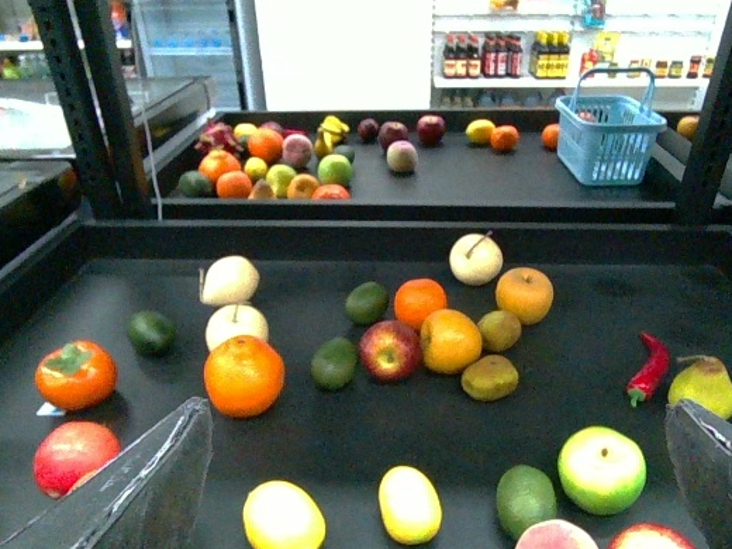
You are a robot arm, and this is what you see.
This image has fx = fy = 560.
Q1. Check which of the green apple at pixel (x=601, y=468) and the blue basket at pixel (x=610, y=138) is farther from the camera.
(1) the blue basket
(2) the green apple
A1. (1)

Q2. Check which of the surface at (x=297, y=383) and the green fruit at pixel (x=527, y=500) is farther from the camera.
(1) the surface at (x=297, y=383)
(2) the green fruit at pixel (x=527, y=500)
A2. (1)

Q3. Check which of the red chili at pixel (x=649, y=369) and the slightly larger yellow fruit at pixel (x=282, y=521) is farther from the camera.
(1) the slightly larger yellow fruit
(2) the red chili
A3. (2)

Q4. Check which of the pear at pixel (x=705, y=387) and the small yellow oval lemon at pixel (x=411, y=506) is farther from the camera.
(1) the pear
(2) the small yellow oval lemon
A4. (1)

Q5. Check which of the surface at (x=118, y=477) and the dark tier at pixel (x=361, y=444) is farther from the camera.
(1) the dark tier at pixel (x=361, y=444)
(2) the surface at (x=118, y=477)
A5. (1)

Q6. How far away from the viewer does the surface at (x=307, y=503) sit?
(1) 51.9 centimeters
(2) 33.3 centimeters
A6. (1)

